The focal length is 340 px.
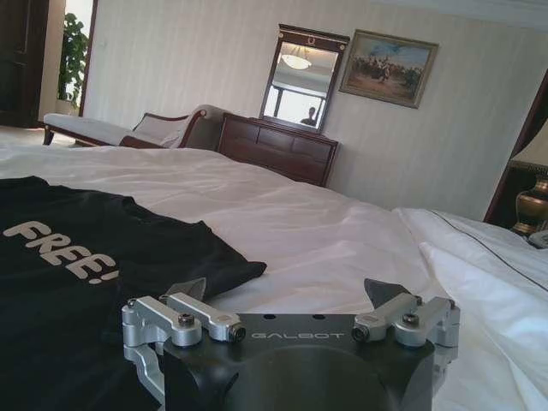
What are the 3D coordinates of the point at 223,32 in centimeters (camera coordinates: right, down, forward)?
(-51.3, -191.0, 362.1)

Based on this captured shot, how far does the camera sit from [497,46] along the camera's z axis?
2989mm

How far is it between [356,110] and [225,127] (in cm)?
132.8

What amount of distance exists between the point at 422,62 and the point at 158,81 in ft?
9.380

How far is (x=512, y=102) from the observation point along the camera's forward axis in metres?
3.021

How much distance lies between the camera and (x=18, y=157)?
738mm

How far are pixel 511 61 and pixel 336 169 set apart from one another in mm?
1812

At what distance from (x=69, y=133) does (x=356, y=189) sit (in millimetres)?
3021

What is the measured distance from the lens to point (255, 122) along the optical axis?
3212mm

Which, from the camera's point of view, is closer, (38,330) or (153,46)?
(38,330)

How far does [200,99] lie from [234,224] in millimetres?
3437

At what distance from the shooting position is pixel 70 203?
55.9 centimetres

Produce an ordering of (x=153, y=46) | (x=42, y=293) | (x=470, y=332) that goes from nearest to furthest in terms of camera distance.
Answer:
(x=42, y=293) < (x=470, y=332) < (x=153, y=46)

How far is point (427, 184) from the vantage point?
3.308m

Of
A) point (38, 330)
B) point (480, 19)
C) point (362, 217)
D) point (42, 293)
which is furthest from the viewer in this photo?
point (480, 19)

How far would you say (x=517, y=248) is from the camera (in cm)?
79.0

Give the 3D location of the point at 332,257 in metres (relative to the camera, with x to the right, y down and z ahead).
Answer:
(0.123, 0.098, 0.665)

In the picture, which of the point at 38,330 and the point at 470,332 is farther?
the point at 470,332

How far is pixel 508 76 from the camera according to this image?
3.001m

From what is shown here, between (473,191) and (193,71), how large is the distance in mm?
3210

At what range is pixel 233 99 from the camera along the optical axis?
3710 millimetres

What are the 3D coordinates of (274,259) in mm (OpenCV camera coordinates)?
(7, 93, 604)

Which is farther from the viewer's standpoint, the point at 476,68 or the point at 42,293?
the point at 476,68
